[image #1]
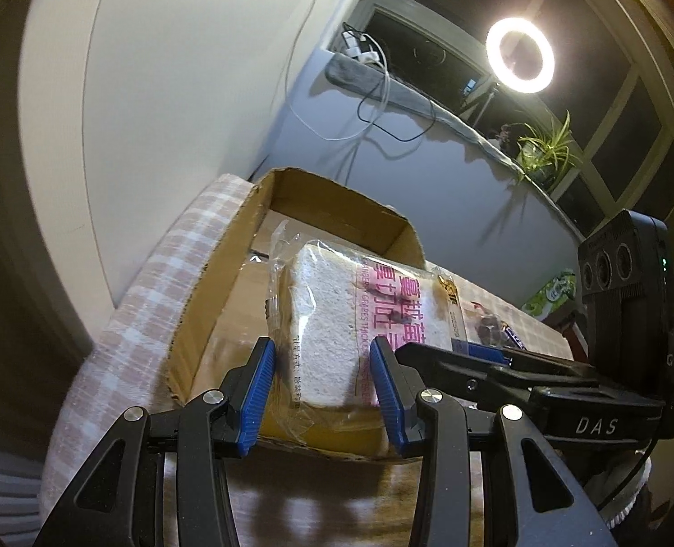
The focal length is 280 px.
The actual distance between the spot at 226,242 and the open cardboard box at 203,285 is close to 4.2 centimeters.
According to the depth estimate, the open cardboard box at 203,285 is 15.4 centimeters from the camera.
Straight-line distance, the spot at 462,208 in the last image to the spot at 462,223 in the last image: 5.4 centimeters.
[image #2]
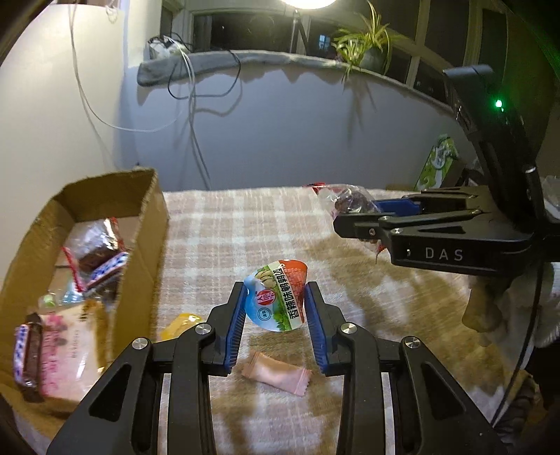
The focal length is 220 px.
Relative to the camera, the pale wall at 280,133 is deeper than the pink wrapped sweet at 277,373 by 48.5 centimeters.
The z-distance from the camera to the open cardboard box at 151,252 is 16.7 centimeters.
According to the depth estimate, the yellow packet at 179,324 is 14.0 centimeters from the camera.
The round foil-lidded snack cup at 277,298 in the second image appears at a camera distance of 11.1 centimeters.
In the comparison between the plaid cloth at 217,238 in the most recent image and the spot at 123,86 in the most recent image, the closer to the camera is the plaid cloth at 217,238 in the most recent image.
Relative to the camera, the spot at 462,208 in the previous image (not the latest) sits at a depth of 76.5 centimeters.
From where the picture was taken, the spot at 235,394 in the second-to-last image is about 7.7 centimeters away.
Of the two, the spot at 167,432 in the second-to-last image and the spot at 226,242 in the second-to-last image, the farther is the spot at 226,242 in the second-to-last image.
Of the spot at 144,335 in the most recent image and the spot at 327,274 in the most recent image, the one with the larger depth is the spot at 327,274 in the most recent image.
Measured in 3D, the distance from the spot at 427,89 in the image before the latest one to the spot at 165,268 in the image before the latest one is 147.4 centimeters.
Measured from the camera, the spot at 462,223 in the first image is 79.7 centimeters away.
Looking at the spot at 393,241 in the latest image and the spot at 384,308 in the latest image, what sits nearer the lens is the spot at 393,241 in the latest image.
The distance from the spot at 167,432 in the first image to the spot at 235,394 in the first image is 2.6 centimeters.
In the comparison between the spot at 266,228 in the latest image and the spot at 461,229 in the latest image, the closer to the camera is the spot at 461,229 in the latest image.
